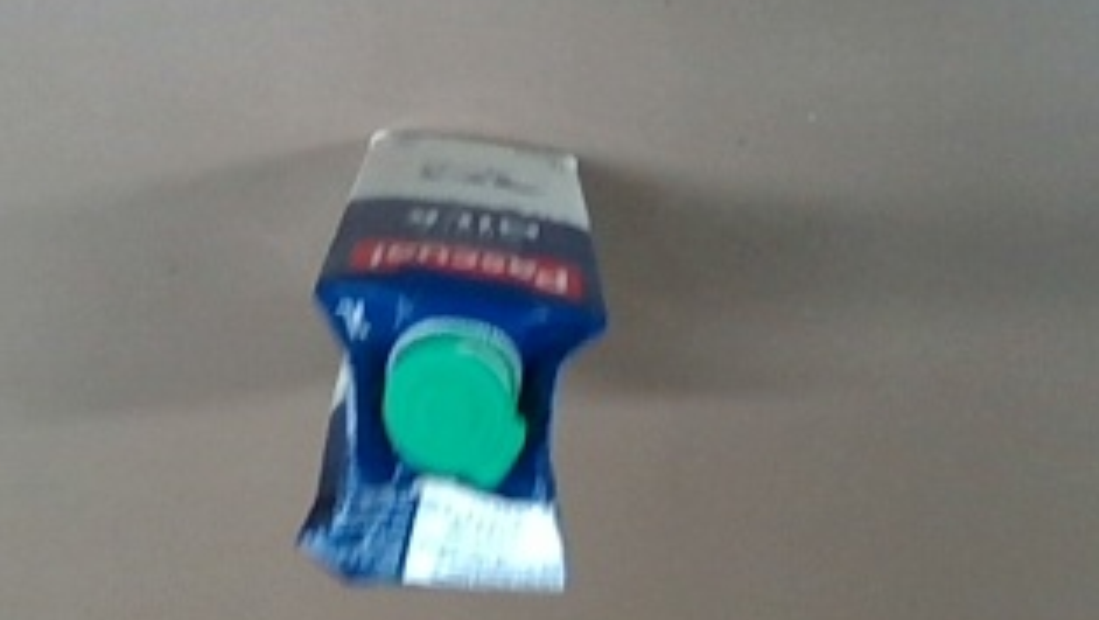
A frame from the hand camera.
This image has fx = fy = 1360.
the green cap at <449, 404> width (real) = 3 cm
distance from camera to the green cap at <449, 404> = 31 cm
